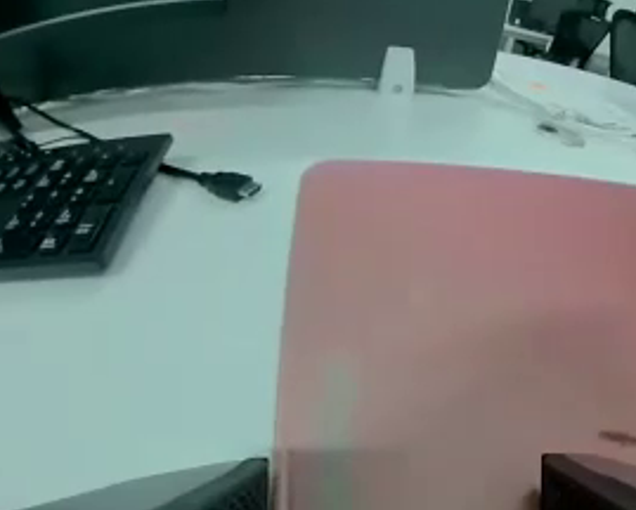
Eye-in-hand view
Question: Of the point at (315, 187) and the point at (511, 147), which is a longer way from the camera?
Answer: The point at (511, 147)

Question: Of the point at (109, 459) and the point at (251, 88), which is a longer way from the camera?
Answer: The point at (251, 88)

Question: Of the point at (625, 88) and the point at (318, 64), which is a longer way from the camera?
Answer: The point at (625, 88)

